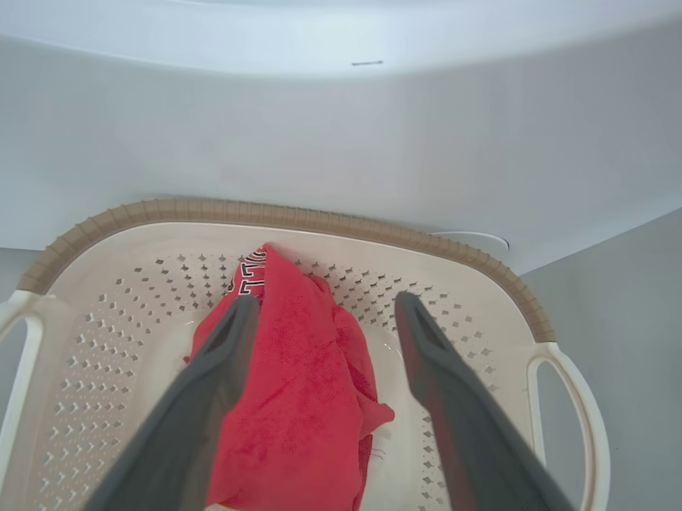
(1) Would you say the basket at (296, 212) sits under 20 in away from the camera?
Solution: yes
(2) The spot at pixel (418, 89) is how far from the camera? Give it in inches.
Solution: That's 4.7 in.
(3) Depth of the spot at pixel (442, 289) from the viewer? Give it in inches.
Solution: About 9.0 in from the camera.
(4) What distance is the spot at pixel (249, 33) from the camera at? Give it in inches.
Solution: 4.3 in or so.
(5) Guess how far the spot at pixel (680, 41) is from the lens. Give it in inches.
Solution: Roughly 3.9 in.
